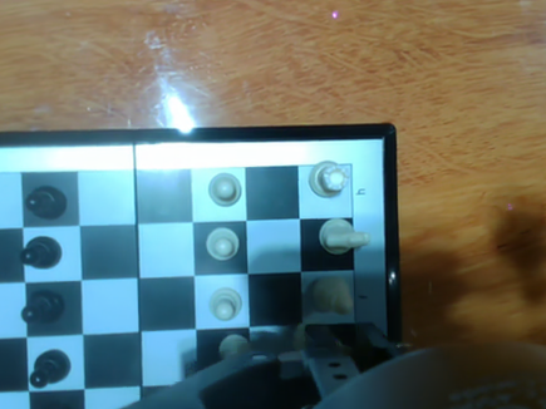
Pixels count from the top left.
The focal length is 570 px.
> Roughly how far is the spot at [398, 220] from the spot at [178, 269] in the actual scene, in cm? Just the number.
10.0
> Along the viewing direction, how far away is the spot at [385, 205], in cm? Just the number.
24.2
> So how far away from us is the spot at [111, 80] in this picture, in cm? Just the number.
24.3
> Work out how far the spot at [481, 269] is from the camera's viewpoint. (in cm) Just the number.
26.0
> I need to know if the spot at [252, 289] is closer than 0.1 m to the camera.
no
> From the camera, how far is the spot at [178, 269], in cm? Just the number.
23.2
